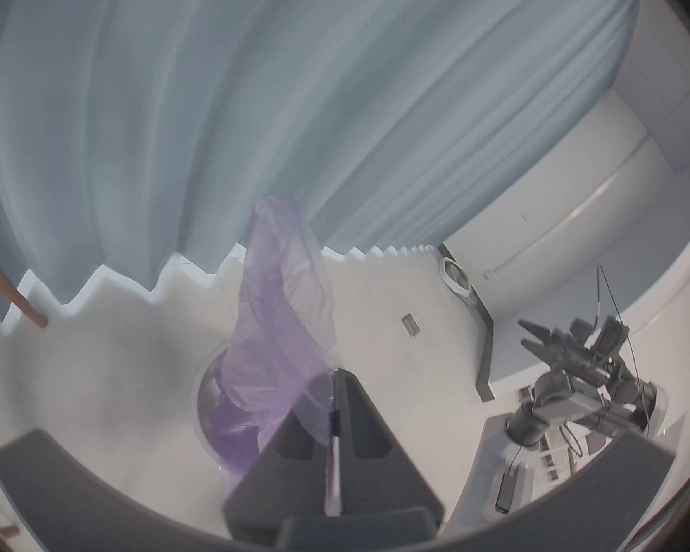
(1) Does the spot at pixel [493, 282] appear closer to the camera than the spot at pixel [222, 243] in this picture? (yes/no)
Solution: no
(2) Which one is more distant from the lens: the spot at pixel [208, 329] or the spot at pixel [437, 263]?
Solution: the spot at pixel [437, 263]
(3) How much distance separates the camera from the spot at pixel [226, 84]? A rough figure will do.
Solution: 22 centimeters
